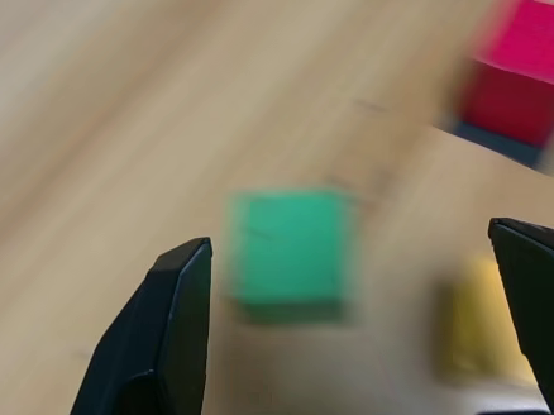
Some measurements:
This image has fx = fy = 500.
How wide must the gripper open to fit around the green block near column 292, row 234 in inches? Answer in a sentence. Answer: A gripper closing on the green block near column 292, row 234 needs an opening of about 1.5 in.
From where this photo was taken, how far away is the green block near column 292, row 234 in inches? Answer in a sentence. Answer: The depth of the green block near column 292, row 234 is 6.8 in.
